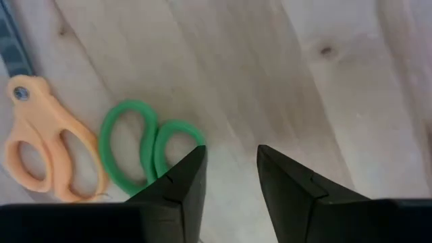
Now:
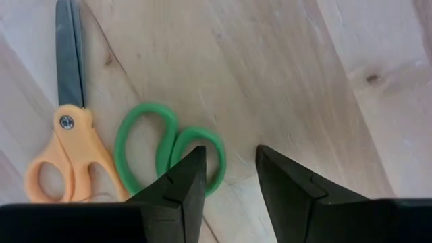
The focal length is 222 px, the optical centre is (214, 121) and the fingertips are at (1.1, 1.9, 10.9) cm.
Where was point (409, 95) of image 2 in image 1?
[361, 68]
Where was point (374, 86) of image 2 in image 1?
[328, 59]
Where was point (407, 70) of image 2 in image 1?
[360, 43]
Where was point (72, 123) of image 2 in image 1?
[28, 93]
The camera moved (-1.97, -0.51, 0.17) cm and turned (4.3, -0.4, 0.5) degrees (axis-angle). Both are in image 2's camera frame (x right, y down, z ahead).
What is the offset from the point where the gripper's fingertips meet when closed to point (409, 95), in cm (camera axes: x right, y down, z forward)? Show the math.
In image 1: (361, 68)
Lens distortion: small
Corrected for the turn = (361, 68) rotated by (-4.3, 0.4, -0.5) degrees = (361, 84)
Disparity in x = 361 − 409 = -48 px
Pixels from centre = 361 − 214 = 147 px
Depth = (focal length × move right − pixels from centre × move ahead) / disparity = (222 × (-1.97) − 147 × 0.17) / (-48) = (-437.34 − 24.99) / (-48) = -462.33 / (-48) = 9.6 cm
Right of the camera ≈ 8.6 cm
Down from the camera ≈ -1.1 cm
From the fingertips = (right, down, depth) − fingertips = (8.6, -1.1, 9.6) − (1.1, 1.9, 10.9) = (7.5, -3.0, -1.3) cm
If I closed now, would that point be between the fingertips? no
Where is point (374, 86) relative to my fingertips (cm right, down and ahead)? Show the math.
In image 1: (328, 59)
Lens distortion: small
Corrected for the turn = (328, 59) rotated by (-4.3, 0.4, -0.5) degrees = (327, 75)
Disparity in x = 327 − 374 = -47 px
Pixels from centre = 327 − 214 = 113 px
Depth = (focal length × move right − pixels from centre × move ahead) / disparity = (222 × (-1.97) − 113 × 0.17) / (-47) = (-437.34 − 19.21) / (-47) = -456.55 / (-47) = 9.7 cm
Right of the camera = (x − centre x) × depth / focal length = (374 − 214) × 9.7 / 222 = 7.0 cm
Down from the camera = (y − centre y) × depth / focal length = (86 − 121) × 9.7 / 222 = -1.5 cm
From the fingertips = (right, down, depth) − fingertips = (7.0, -1.5, 9.7) − (1.1, 1.9, 10.9) = (5.9, -3.4, -1.2) cm
If I closed now, would that point be between the fingertips? no
